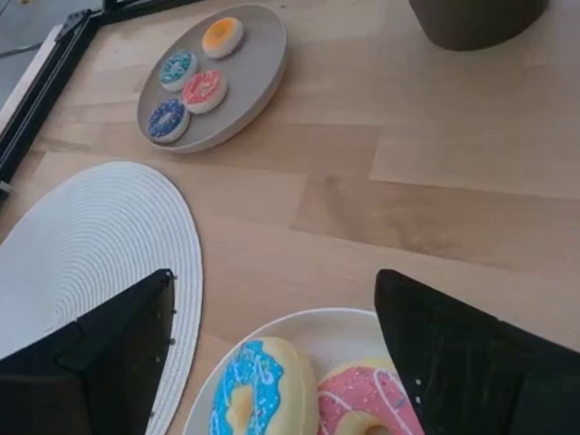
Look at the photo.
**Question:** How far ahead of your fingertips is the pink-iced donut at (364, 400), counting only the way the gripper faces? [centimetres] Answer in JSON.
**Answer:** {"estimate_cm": 6}

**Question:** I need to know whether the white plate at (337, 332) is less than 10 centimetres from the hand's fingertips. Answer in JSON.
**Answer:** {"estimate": false}

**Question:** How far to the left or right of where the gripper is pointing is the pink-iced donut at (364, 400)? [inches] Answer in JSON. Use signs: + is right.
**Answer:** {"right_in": 2}

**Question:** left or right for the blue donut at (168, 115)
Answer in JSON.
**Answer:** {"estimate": "left"}

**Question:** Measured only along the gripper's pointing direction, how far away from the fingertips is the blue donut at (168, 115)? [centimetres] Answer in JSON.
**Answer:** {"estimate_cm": 34}

